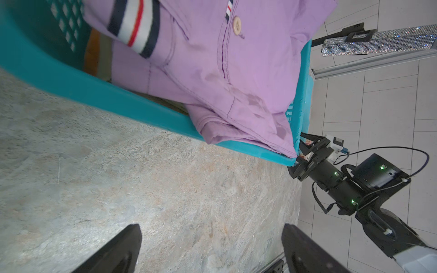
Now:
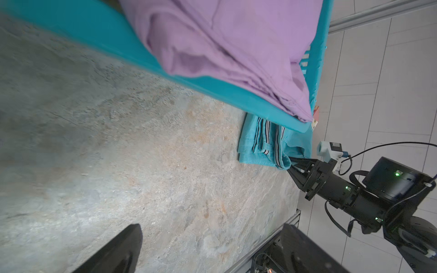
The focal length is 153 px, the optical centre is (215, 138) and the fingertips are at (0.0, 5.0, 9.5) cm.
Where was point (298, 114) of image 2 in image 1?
[284, 153]
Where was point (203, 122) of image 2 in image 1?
[211, 155]
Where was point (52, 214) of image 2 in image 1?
[104, 222]
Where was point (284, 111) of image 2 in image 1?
[272, 151]
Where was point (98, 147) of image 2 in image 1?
[138, 173]
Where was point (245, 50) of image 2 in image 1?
[244, 125]
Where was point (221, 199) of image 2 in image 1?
[223, 221]
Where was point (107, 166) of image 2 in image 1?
[142, 187]
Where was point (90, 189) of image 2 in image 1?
[130, 204]
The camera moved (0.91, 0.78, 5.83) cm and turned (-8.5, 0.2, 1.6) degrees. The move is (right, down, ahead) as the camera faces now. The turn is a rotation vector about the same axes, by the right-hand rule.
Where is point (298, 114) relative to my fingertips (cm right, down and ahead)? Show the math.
Match in image 1: (284, 153)
Lens distortion: small
Corrected for the turn = (284, 153) rotated by (8.5, -0.2, -1.6) degrees = (283, 128)
Shift in x = 283 − 298 = -15 px
Pixels from centre = 283 − 215 = 68 px
Depth = (focal length × move right − pixels from centre × move ahead) / shift = (153 × 0.91 − 68 × 5.83) / (-15) = (139.23 − 396.44) / (-15) = -257.21 / (-15) = 17.1 cm
Right of the camera ≈ 9.3 cm
Down from the camera ≈ -2.5 cm
From the fingertips = (right, down, depth) − fingertips = (9.3, -2.5, 17.1) − (0.0, 5.0, 9.5) = (9.3, -7.5, 7.6) cm
Between the fingers? no
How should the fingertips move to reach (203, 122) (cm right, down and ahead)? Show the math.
Match in image 1: (211, 155)
Lens distortion: small, but non-square pixels can throw off triangulation
Estimated depth ≈ 21.9 cm
Right of the camera ≈ -1.8 cm
Down from the camera ≈ -2.0 cm
From the fingertips = (right, down, depth) − fingertips = (-1.8, -2.0, 21.9) − (0.0, 5.0, 9.5) = (-1.8, -7.0, 12.4) cm
Between the fingers? no
